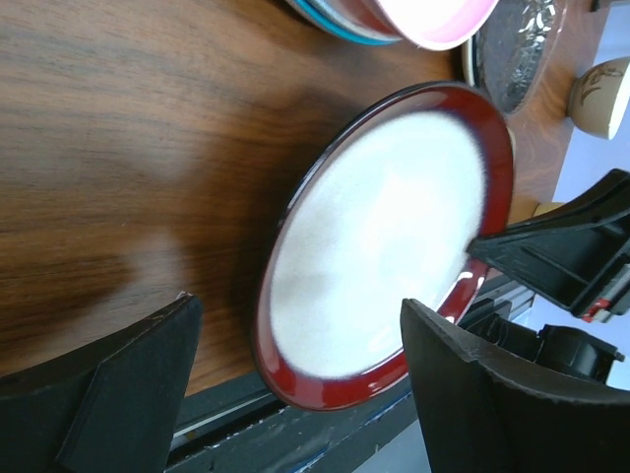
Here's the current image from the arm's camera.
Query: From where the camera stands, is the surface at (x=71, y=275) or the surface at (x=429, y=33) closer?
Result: the surface at (x=71, y=275)
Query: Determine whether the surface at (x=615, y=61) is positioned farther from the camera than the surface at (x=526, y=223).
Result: yep
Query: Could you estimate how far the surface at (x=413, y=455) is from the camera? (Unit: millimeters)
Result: 467 millimeters
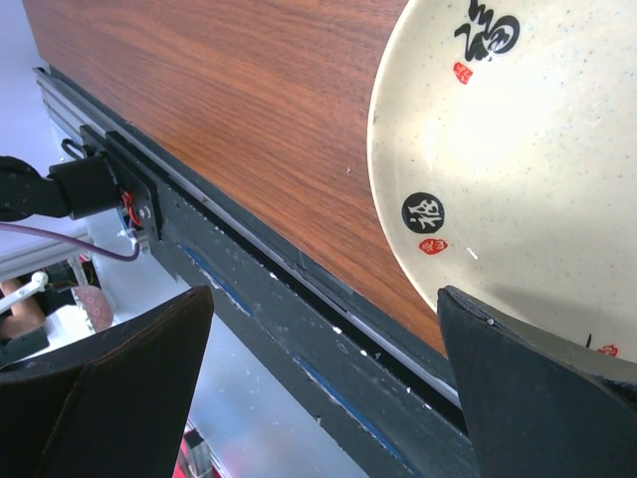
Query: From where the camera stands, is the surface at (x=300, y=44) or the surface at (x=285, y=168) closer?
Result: the surface at (x=300, y=44)
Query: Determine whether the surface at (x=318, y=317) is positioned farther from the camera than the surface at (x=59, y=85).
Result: nope
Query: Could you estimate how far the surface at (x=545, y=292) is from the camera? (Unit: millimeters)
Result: 141 millimeters
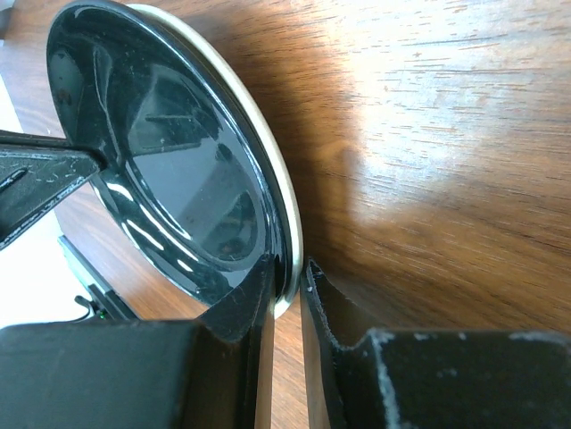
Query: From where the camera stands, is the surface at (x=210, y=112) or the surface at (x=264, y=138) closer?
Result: the surface at (x=264, y=138)
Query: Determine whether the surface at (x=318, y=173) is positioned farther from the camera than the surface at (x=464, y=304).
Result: yep
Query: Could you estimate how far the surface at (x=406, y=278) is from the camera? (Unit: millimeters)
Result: 117 millimeters
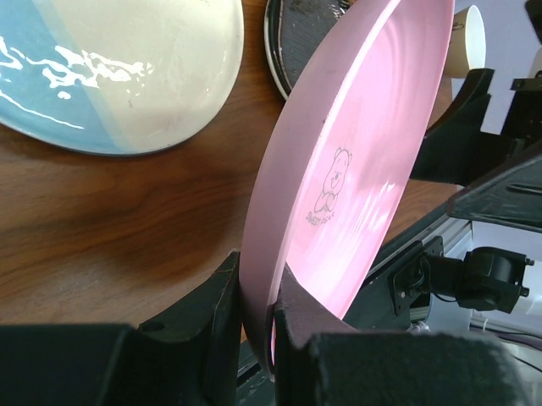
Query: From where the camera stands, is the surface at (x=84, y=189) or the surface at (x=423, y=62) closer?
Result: the surface at (x=423, y=62)
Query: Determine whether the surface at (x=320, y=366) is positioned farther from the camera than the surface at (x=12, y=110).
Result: nope
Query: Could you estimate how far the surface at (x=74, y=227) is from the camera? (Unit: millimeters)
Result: 210 millimeters
